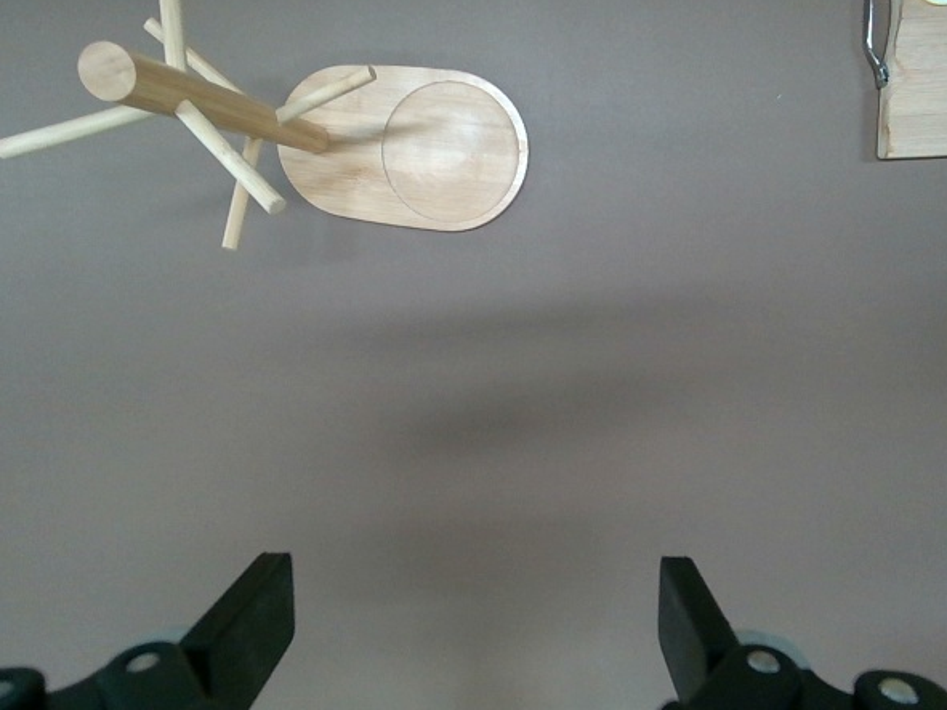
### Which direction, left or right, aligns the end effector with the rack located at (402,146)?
left

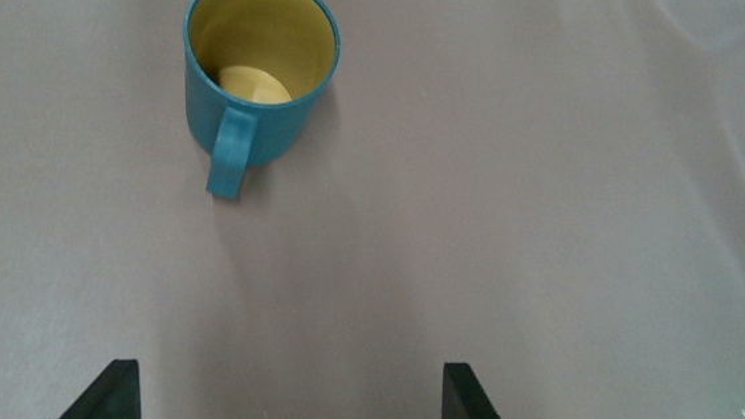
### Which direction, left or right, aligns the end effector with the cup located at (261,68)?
left

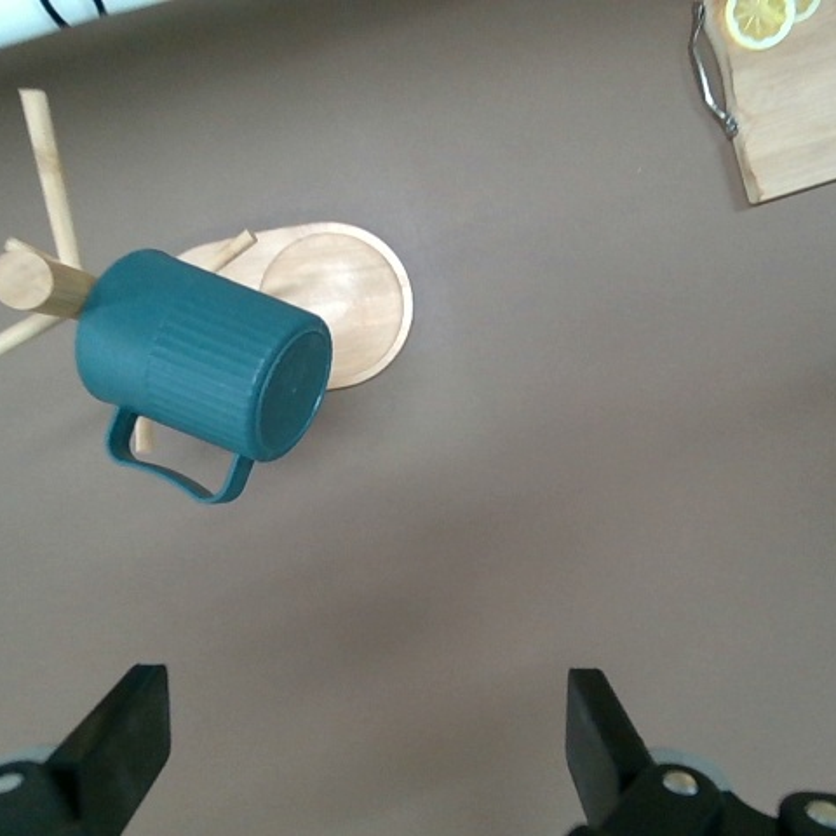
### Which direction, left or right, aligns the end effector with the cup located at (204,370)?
left

